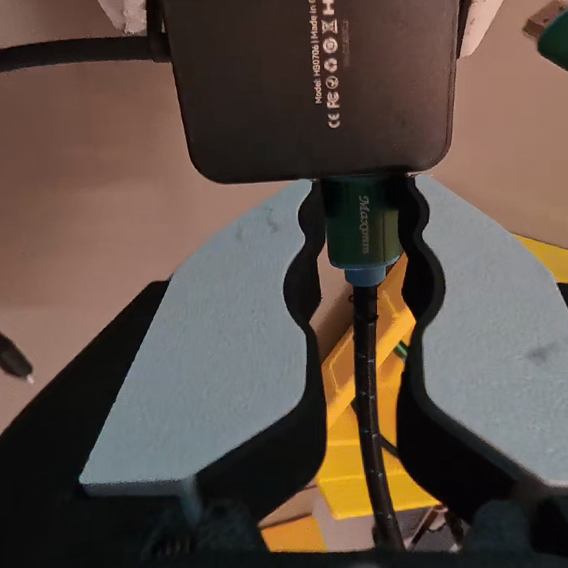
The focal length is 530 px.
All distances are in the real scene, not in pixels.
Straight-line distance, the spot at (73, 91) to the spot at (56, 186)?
Straight line: 51 millimeters.

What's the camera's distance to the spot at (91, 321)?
The spot at (91, 321) sits about 338 millimeters away.

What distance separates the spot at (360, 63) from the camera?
That's 108 millimeters.

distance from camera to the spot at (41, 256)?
It's about 296 millimeters away.

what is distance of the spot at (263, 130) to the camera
Approximately 118 millimeters.

